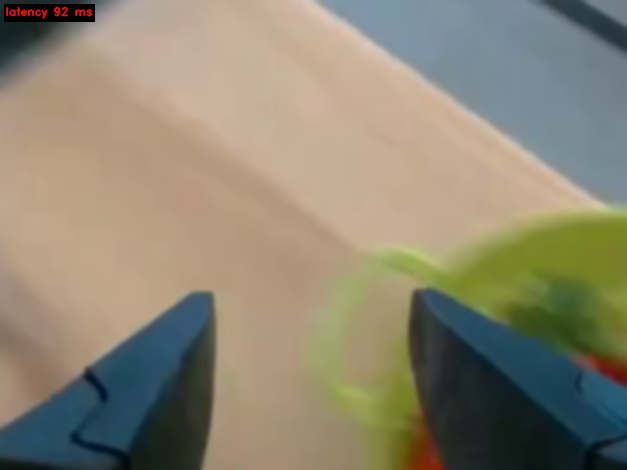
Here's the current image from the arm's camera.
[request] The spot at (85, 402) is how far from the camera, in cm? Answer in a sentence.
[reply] Its depth is about 6.8 cm.
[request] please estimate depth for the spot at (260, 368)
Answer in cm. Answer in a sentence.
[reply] The depth is 25.1 cm.
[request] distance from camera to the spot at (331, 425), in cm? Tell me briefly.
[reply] Maybe 24.4 cm.
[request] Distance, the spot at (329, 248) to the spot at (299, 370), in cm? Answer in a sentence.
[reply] It comes to 5.3 cm.
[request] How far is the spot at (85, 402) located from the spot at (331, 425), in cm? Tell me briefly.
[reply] Around 18.7 cm, point to point.
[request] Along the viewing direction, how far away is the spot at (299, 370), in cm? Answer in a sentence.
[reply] It's roughly 25.2 cm from the lens.
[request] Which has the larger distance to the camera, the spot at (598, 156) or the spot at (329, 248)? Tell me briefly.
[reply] Looks like the spot at (598, 156).
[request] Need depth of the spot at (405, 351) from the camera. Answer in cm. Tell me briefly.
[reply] About 25.6 cm from the camera.
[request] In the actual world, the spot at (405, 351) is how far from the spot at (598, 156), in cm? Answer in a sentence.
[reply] The distance is about 138.1 cm.
